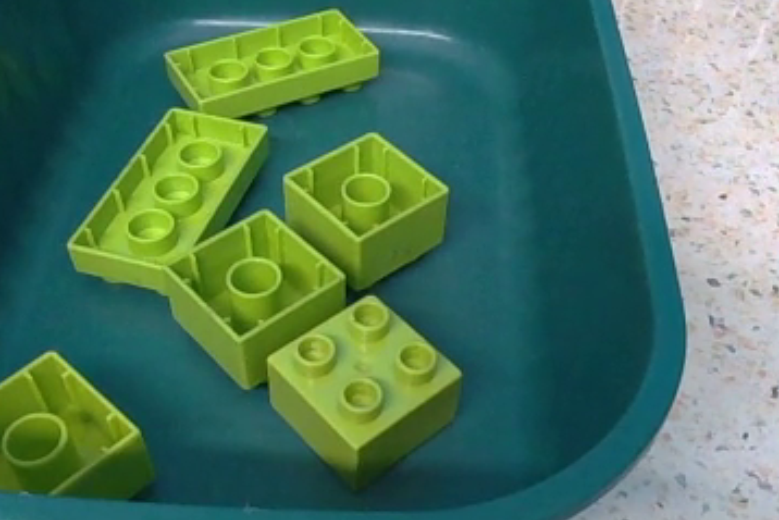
Q1. Which has the larger distance to the camera, the green brick at x=183, y=183 or the small square green lego at x=357, y=386? Use a full sentence.
A1. In this photo, of the green brick at x=183, y=183 and the small square green lego at x=357, y=386, the more distant one is the green brick.

Q2. 0.016 m of clearance, enough for the small square green lego at x=357, y=386? Yes or no?
A2. no

